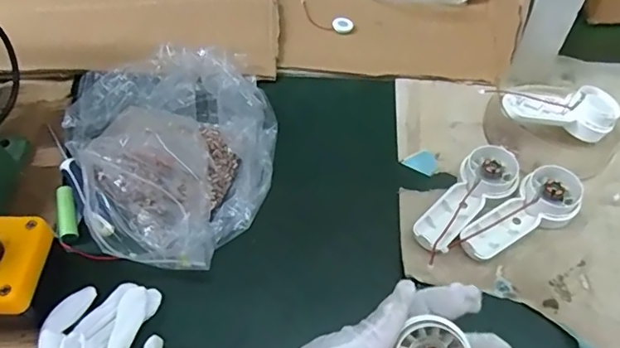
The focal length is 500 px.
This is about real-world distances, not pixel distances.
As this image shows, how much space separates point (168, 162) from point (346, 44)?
0.790 feet

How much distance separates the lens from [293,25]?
56.9 cm

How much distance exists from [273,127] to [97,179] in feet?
0.521

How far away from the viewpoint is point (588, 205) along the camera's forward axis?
1.389 feet

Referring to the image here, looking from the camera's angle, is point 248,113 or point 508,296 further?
point 248,113

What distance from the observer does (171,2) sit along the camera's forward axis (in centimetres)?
58.5

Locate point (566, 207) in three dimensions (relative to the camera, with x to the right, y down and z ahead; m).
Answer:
(0.204, 0.027, 0.396)

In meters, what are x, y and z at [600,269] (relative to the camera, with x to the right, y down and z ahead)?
(0.227, 0.075, 0.389)

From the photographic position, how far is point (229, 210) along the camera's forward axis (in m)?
0.404

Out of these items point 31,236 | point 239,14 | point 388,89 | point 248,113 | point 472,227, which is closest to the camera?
point 31,236

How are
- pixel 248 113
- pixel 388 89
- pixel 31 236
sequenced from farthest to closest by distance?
pixel 388 89 → pixel 248 113 → pixel 31 236

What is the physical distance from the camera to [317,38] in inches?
21.81

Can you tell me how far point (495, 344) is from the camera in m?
0.283

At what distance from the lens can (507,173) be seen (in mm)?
425

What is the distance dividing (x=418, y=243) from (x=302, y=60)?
0.241m

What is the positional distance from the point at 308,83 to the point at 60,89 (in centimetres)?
25.7

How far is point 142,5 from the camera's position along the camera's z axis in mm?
577

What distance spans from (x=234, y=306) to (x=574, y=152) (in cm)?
33.0

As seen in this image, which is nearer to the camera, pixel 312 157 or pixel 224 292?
pixel 224 292

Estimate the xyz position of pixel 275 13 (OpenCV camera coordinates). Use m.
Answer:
(-0.039, -0.184, 0.571)

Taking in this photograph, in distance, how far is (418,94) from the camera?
50.3cm

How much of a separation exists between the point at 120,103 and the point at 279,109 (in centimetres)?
15.3

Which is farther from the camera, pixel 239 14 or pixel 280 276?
pixel 239 14
